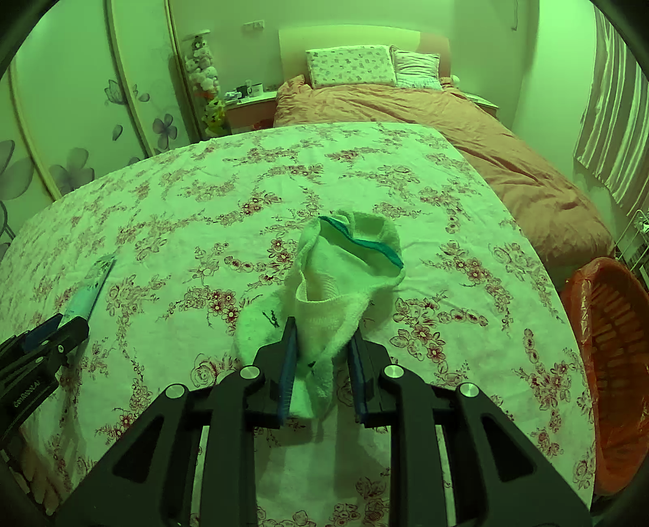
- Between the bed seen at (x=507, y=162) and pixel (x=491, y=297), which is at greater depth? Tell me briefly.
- The bed seen at (x=507, y=162) sits farther back.
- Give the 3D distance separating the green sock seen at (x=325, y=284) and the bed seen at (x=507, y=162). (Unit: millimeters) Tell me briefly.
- 1083 mm
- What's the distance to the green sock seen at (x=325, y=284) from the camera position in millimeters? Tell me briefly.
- Approximately 116 mm.
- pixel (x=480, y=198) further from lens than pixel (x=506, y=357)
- Yep
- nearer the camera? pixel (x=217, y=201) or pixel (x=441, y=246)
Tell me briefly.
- Should be pixel (x=441, y=246).
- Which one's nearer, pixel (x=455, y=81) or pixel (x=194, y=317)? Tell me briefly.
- Pretty sure it's pixel (x=194, y=317).
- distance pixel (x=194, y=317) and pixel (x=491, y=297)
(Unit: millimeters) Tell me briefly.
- I'd say 186 mm.
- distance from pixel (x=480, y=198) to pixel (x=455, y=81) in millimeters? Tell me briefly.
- roughly 2340 mm
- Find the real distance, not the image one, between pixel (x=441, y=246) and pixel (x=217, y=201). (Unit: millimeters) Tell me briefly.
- About 190 mm apart.
